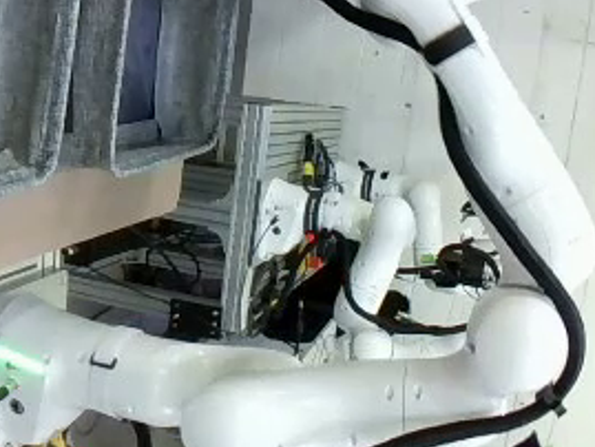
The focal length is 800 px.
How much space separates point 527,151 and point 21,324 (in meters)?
0.646

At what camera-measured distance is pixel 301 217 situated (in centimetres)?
214.7

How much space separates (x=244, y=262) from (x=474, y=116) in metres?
1.230

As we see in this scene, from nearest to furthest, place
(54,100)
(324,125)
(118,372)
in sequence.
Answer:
(54,100), (118,372), (324,125)

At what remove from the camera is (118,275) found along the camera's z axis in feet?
7.720

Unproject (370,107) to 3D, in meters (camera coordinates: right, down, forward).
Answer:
(0.332, -0.524, 3.580)

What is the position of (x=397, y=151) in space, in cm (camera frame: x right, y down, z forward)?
(44.8, -32.3, 356.9)

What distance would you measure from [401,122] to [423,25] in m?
2.734

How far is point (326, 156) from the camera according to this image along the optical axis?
2481 mm

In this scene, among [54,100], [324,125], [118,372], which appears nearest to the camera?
[54,100]

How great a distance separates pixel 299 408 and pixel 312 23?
2.963 m

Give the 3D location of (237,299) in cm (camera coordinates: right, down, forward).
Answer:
(-15.2, 19.5, 204.3)

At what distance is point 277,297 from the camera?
2268mm

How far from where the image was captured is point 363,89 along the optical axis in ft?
11.738

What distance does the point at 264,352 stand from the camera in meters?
0.974

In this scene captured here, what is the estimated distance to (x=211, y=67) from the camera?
99.7cm

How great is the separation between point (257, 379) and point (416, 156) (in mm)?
2761

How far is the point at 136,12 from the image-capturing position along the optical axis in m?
0.889

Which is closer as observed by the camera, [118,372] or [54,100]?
[54,100]

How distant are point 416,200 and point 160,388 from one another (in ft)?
5.983

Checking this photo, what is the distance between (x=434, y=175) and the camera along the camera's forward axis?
353.7 centimetres
